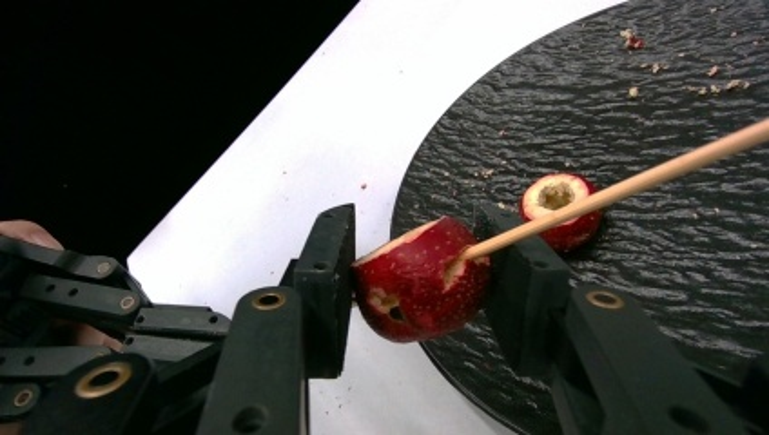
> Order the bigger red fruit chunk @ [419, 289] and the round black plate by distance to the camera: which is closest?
bigger red fruit chunk
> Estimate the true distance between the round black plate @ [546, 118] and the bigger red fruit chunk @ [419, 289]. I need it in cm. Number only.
15.3
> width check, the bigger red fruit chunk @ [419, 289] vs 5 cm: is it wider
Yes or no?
no
